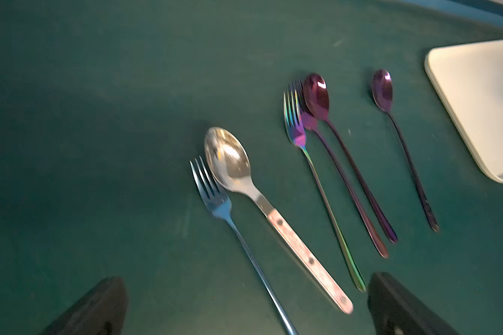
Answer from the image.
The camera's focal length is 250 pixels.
If a robot mixed up left and right and fetched what it thought was the right one of the purple spoon seen at 313,87 and the blue fork seen at 213,195 in this image, which would it bring, the blue fork seen at 213,195 or the purple spoon seen at 313,87?
=> the blue fork
To approach the purple spoon seen at 313,87 from the side facing the blue fork seen at 213,195, do I come in from the left or right, in the camera view?
=> left
